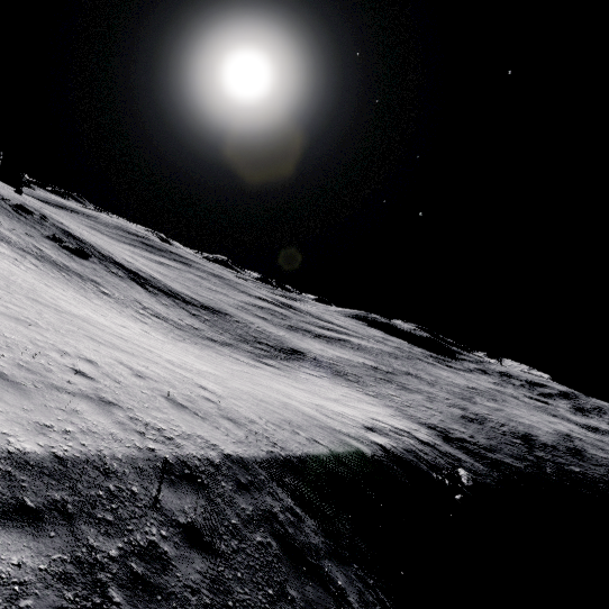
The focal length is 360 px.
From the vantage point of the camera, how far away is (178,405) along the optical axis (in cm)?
887

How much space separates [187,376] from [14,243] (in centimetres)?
2494

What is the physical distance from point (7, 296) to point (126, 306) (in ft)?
69.6

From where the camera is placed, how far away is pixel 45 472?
13.7ft

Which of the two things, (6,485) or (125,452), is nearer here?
(6,485)

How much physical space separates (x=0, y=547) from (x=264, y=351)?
39.1 m

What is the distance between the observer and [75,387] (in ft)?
21.6

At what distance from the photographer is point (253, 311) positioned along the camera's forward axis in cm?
7144

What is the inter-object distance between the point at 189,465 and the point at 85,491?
2.14m

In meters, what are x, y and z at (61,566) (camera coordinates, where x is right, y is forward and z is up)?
(-2.44, 3.54, -2.64)

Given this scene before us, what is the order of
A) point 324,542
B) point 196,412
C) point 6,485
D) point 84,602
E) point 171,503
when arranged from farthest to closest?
point 196,412, point 324,542, point 171,503, point 6,485, point 84,602

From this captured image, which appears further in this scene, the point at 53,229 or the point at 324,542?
the point at 53,229

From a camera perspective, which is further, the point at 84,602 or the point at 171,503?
the point at 171,503

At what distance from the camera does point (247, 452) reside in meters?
8.47

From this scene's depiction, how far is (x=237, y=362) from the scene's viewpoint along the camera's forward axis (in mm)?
30463

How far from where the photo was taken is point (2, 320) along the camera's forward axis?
312 inches

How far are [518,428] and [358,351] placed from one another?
3135cm

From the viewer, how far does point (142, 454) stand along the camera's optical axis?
565 cm

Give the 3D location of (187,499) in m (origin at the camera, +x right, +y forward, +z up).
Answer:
(-1.88, 5.67, -3.12)

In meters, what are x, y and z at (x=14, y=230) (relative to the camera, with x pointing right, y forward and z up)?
(-25.47, 31.30, 6.37)

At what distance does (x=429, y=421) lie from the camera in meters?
37.7

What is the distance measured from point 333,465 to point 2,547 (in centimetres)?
1021

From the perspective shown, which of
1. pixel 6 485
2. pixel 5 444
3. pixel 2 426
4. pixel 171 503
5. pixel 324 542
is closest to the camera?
pixel 6 485
